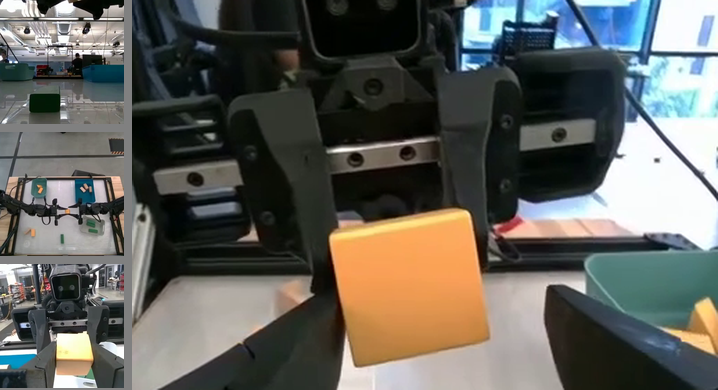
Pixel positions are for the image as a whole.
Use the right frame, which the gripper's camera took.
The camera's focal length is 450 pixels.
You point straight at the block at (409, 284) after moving 0.4 inches to the left and 0.5 inches up.
